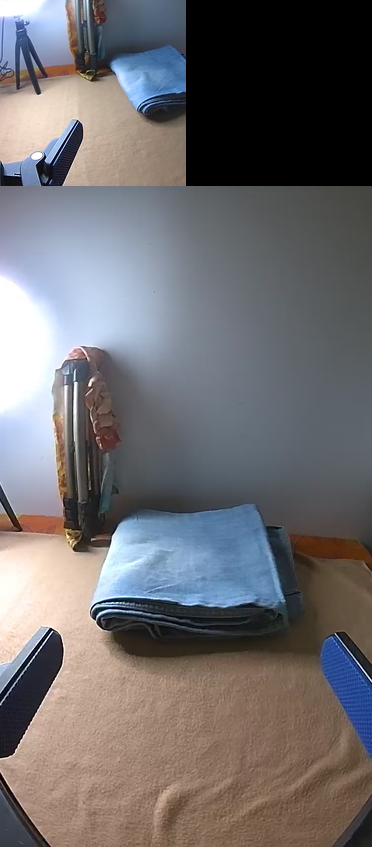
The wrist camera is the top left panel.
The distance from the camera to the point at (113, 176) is 24.8 cm.
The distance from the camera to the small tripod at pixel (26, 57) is 39.3 cm.
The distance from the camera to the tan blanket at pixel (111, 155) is 28.0 cm.
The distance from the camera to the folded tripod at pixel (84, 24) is 41.8 cm.
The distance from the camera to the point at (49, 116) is 37.2 cm.
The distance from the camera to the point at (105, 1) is 42.7 cm.
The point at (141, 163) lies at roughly 25.9 cm from the camera.
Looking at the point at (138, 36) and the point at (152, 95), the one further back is the point at (138, 36).
